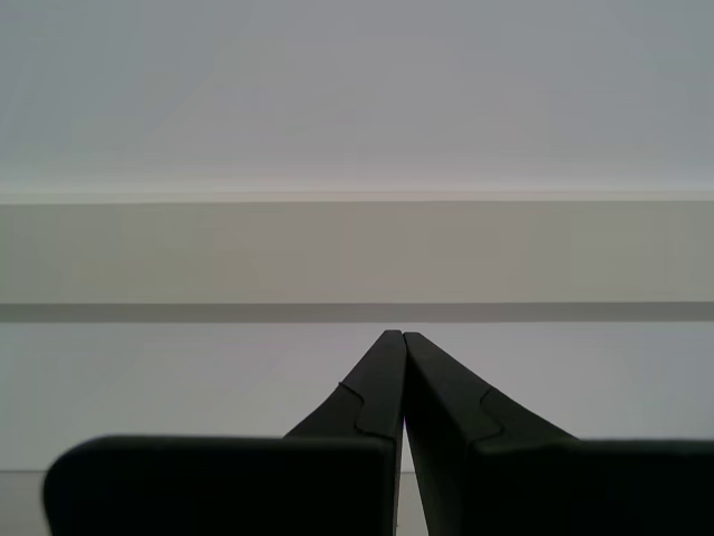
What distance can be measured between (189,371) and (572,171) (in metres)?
0.413

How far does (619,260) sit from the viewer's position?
1.309 ft

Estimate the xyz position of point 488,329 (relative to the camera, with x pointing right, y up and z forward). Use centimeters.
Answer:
(13.7, -6.7, 45.6)

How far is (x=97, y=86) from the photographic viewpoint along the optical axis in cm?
36.6

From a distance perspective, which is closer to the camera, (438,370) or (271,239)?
(438,370)

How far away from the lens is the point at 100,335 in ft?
1.435

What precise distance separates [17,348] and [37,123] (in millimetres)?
228

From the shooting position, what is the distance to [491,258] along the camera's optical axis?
40.2 cm

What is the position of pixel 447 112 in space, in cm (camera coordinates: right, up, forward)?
(7.6, 12.8, 36.6)

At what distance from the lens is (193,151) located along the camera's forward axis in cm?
38.2

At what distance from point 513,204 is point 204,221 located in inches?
10.86

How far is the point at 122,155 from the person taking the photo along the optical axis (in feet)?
1.264

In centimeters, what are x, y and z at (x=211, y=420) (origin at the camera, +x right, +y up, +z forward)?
(-15.4, -16.4, 46.3)

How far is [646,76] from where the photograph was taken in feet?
1.160

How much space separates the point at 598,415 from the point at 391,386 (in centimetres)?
50.1

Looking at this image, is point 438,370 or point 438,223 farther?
point 438,223

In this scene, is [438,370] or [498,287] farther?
[498,287]

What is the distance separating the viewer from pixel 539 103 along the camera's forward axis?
0.362m

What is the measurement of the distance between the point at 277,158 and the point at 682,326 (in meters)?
0.446

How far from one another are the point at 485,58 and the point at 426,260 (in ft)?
0.574

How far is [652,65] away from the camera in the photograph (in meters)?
0.351
